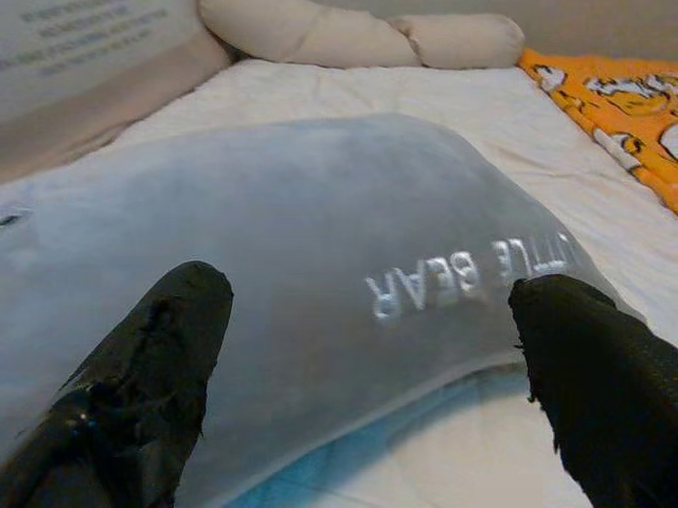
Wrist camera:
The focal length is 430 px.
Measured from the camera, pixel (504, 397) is 285 millimeters away.
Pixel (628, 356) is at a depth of 67 millimeters.
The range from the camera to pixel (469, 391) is 288 millimeters.
